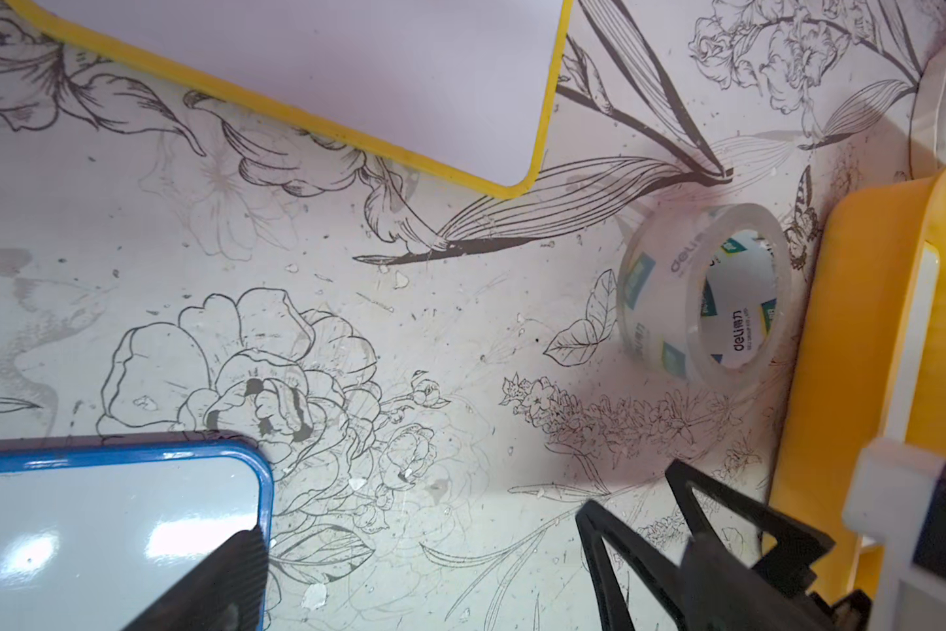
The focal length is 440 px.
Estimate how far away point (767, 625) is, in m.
0.07
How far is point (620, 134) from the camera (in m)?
0.26
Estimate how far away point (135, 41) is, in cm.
15.3
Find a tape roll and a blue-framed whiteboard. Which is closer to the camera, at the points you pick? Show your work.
Tape roll: pixel (703, 274), depth ≈ 23.6 cm
Blue-framed whiteboard: pixel (23, 550), depth ≈ 15.4 cm
Comparison: 15.4 < 23.6
Closer to the camera: blue-framed whiteboard
